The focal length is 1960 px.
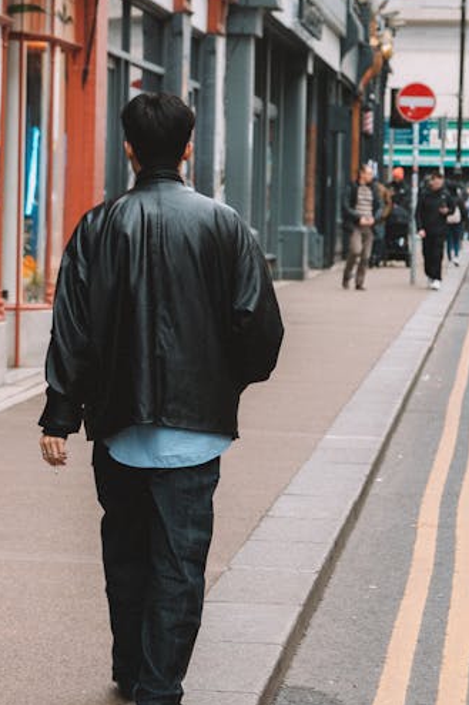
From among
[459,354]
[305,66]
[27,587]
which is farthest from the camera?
[305,66]

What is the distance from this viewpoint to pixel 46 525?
351 inches

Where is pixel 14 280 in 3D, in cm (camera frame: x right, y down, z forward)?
(-179, -59, 1592)

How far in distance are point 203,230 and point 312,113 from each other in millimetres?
31855

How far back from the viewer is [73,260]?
557 cm

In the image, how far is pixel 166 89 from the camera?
72.1 ft

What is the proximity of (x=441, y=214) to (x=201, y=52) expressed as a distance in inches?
225

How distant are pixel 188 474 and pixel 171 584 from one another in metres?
0.31

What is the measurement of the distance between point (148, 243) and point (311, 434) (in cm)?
709

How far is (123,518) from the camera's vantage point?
18.6 ft

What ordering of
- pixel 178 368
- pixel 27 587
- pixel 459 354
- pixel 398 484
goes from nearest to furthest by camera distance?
pixel 178 368 < pixel 27 587 < pixel 398 484 < pixel 459 354

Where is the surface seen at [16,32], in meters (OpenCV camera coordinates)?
(-1.74, -2.56, 15.60)

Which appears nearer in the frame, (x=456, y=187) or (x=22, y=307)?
(x=22, y=307)

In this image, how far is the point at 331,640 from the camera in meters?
7.28

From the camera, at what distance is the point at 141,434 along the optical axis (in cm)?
555

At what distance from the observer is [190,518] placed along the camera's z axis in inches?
218

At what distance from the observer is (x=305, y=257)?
32.3 metres

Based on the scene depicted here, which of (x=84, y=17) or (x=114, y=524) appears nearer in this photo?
(x=114, y=524)

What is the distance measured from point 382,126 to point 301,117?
20.7 metres

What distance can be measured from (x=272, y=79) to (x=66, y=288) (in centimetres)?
2715

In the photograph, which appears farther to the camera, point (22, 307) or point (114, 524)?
point (22, 307)

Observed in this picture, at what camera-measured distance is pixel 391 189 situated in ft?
120

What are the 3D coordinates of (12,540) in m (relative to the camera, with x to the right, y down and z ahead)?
(-0.97, 0.82, 8.53)
